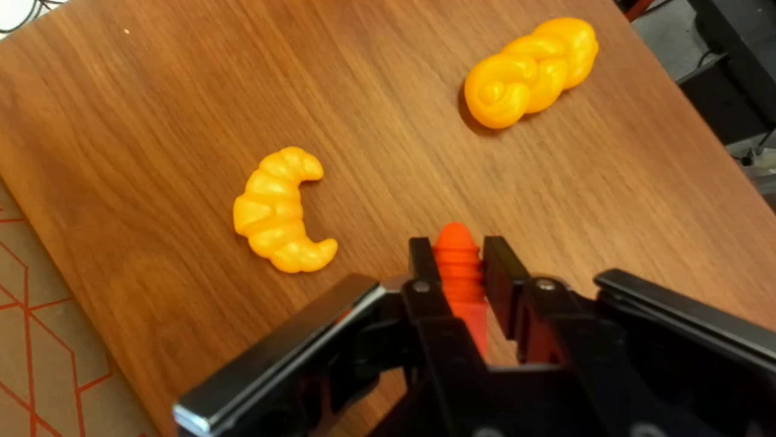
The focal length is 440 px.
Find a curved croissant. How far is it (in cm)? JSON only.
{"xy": [268, 207], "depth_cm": 22.0}
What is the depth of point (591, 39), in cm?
23.8
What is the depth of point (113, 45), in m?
0.247
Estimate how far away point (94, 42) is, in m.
0.246
